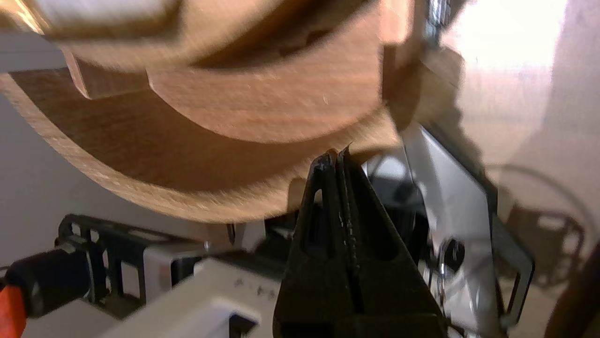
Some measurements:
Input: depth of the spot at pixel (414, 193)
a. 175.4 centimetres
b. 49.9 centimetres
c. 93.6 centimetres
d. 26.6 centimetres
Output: b. 49.9 centimetres
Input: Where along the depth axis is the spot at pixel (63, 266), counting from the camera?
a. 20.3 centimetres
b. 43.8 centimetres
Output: b. 43.8 centimetres
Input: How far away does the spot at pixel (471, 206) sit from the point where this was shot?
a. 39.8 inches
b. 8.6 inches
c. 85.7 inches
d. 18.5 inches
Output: d. 18.5 inches
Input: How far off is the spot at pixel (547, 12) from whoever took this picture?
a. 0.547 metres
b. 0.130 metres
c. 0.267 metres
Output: a. 0.547 metres
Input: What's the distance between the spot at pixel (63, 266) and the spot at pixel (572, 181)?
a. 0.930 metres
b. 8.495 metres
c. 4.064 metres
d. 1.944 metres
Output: a. 0.930 metres
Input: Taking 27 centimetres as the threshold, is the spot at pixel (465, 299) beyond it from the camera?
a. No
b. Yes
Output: b. Yes
